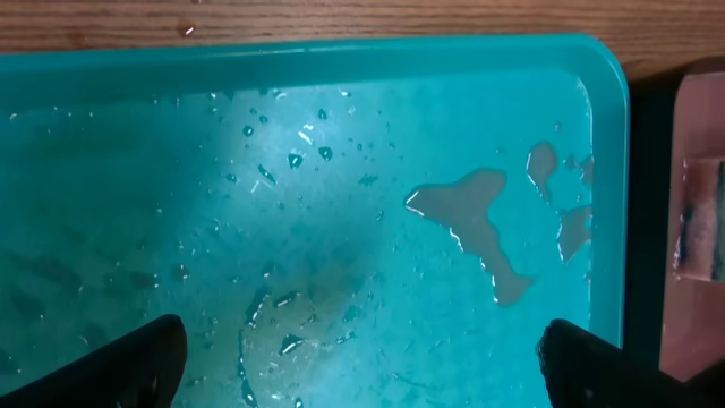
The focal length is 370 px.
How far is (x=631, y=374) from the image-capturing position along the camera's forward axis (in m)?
0.066

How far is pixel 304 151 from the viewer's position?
0.565 feet

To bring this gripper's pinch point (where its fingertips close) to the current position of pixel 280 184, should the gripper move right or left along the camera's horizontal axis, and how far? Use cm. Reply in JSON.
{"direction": "left", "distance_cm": 3.8}

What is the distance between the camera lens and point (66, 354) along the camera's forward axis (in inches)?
5.90

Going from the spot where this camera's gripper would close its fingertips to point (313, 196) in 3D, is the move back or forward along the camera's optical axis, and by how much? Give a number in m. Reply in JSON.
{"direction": "forward", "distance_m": 0.082}

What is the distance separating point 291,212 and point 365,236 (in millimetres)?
40

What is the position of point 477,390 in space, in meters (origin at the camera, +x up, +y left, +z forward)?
(-0.119, -0.072, 0.235)

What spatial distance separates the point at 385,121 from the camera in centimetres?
18.4

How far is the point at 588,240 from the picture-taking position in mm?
249

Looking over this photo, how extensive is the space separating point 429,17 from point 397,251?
122mm

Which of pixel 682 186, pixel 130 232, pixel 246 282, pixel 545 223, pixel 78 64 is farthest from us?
pixel 682 186

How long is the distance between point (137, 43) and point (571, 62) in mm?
225

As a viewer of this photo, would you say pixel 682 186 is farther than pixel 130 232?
Yes

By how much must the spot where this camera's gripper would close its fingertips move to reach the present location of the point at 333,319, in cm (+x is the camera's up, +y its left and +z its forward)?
(-2.5, 1.5, 9.6)

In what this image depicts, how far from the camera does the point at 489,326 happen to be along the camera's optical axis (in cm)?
23.0

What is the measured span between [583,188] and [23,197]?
291 millimetres

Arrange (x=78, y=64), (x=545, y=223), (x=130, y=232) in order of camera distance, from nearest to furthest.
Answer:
(x=78, y=64) < (x=130, y=232) < (x=545, y=223)

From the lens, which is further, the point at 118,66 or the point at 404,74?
the point at 404,74

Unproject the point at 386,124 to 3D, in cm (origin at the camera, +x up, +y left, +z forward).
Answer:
(4.1, -1.1, 18.5)

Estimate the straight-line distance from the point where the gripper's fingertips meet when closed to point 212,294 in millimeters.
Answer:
100

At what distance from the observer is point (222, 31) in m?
0.154

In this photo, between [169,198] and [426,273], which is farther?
[426,273]

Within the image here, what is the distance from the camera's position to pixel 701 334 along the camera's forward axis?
12.58 inches

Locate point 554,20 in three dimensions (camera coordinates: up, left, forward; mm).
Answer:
(109, -112, 215)

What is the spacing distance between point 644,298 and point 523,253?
0.290ft

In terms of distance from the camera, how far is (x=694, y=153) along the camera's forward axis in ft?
0.913

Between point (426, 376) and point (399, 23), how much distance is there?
197mm
